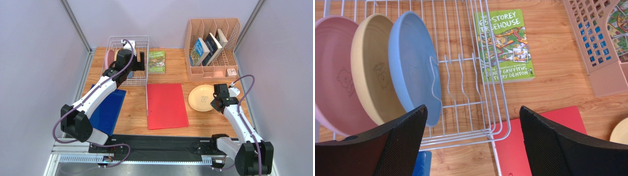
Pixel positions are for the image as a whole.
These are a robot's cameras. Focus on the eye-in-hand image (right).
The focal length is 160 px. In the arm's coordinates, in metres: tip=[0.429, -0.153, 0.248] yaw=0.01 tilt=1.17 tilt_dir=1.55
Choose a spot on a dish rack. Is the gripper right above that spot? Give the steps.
Dish rack: at (469, 106)
Spot straight below the gripper: (464, 126)
Offset right in the image: about 0.010 m
Offset up in the image: about 0.046 m
Image right, in the arm's axes = (cos(yaw), sin(yaw)) = (cos(0.01), sin(0.01)) = (1.000, 0.010)
Image up, in the arm's axes = (-sin(yaw), cos(yaw)) = (-0.010, 1.000)
Move = offset right * image right + offset up * image up = 0.010 * (1.000, 0.010) + 0.046 * (-0.010, 1.000) = (0.010, 0.046) m
New position = tip + move = (0.429, -0.153) + (0.010, 0.046) = (0.439, -0.107) m
Distance to move = sqrt(0.010^2 + 0.046^2) = 0.047 m
Lined up (within 0.02 m)? 0.047 >= 0.02, so no
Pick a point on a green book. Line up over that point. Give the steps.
Green book: at (504, 44)
Spot straight below the gripper: (464, 126)
Offset right in the image: about 0.094 m
Offset up in the image: about 0.204 m
Image right, in the arm's axes = (cos(yaw), sin(yaw)) = (cos(0.01), sin(0.01)) = (1.000, 0.010)
Image up, in the arm's axes = (-sin(yaw), cos(yaw)) = (-0.010, 1.000)
Move = offset right * image right + offset up * image up = 0.094 * (1.000, 0.010) + 0.204 * (-0.010, 1.000) = (0.092, 0.205) m
New position = tip + move = (0.429, -0.153) + (0.092, 0.205) = (0.521, 0.052) m
Distance to move = sqrt(0.092^2 + 0.205^2) = 0.225 m
Lined up before the move (within 0.02 m)? 0.225 >= 0.02, so no
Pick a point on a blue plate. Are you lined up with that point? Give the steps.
Blue plate: at (410, 66)
Spot straight below the gripper: (464, 126)
Offset right in the image: about -0.100 m
Offset up in the image: about 0.090 m
Image right, in the arm's axes = (cos(yaw), sin(yaw)) = (cos(0.01), sin(0.01)) = (1.000, 0.010)
Image up, in the arm's axes = (-sin(yaw), cos(yaw)) = (-0.010, 1.000)
Move = offset right * image right + offset up * image up = -0.100 * (1.000, 0.010) + 0.090 * (-0.010, 1.000) = (-0.101, 0.089) m
New position = tip + move = (0.429, -0.153) + (-0.101, 0.089) = (0.328, -0.064) m
Distance to move = sqrt((-0.101)^2 + 0.089^2) = 0.135 m
Lined up (within 0.02 m)? 0.135 >= 0.02, so no
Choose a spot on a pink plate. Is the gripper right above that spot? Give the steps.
Pink plate: at (333, 84)
Spot straight below the gripper: (464, 126)
Offset right in the image: about -0.204 m
Offset up in the image: about 0.046 m
Image right, in the arm's axes = (cos(yaw), sin(yaw)) = (cos(0.01), sin(0.01)) = (1.000, 0.010)
Image up, in the arm's axes = (-sin(yaw), cos(yaw)) = (-0.010, 1.000)
Move = offset right * image right + offset up * image up = -0.204 * (1.000, 0.010) + 0.046 * (-0.010, 1.000) = (-0.204, 0.044) m
New position = tip + move = (0.429, -0.153) + (-0.204, 0.044) = (0.225, -0.109) m
Distance to move = sqrt((-0.204)^2 + 0.044^2) = 0.209 m
Lined up (within 0.02 m)? 0.209 >= 0.02, so no
